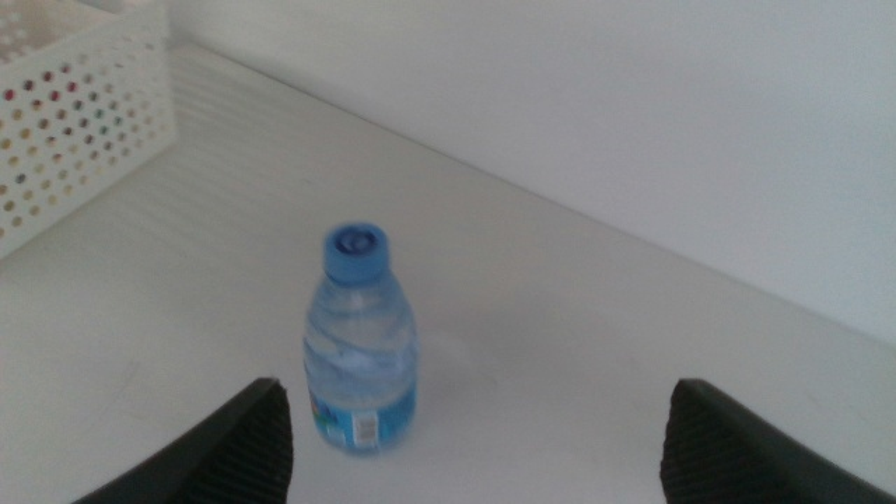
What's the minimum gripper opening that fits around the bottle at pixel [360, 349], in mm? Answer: 60 mm
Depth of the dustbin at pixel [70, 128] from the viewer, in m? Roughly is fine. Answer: 0.49 m
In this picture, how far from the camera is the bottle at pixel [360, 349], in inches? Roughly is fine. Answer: 13 in
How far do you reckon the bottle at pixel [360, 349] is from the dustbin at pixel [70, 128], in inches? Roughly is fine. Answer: 13 in
